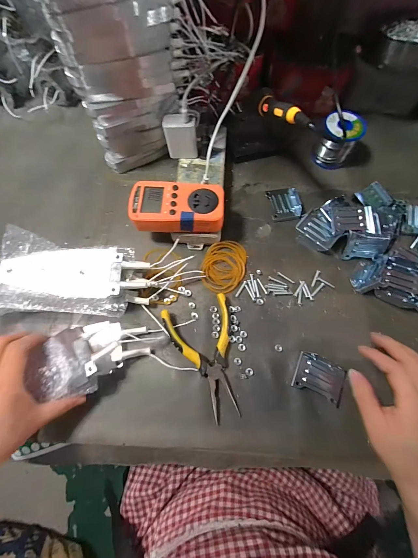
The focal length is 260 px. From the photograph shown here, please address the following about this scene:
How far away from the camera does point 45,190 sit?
439 mm

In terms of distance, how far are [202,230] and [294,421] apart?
273mm

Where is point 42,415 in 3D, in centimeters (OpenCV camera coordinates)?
(-17.2, 14.2, 26.5)

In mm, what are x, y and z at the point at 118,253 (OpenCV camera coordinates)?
(-118, -33, 334)

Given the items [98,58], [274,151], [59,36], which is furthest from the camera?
[274,151]

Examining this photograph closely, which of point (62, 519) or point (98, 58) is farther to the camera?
point (62, 519)

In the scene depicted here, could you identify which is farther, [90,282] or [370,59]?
[370,59]

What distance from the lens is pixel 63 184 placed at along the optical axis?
0.45 metres

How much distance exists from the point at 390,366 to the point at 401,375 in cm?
1.1

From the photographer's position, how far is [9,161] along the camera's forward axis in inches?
17.90

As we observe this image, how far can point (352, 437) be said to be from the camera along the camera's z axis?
30.3 cm

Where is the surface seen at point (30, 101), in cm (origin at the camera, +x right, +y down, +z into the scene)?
(-35.2, -35.0, 50.4)

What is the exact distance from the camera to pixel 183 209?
34.2cm

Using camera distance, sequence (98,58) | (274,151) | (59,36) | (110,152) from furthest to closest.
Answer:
1. (274,151)
2. (110,152)
3. (98,58)
4. (59,36)

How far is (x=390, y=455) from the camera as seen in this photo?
25.8cm

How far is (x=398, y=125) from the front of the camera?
51.7 cm

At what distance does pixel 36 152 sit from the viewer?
0.47 metres

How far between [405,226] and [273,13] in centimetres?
40.6

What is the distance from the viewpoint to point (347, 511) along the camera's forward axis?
0.37m

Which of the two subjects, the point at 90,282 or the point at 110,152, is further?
the point at 110,152

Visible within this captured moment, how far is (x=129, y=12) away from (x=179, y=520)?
2.087 ft

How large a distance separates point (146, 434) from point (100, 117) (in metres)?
0.43

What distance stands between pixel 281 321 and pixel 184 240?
0.602 feet
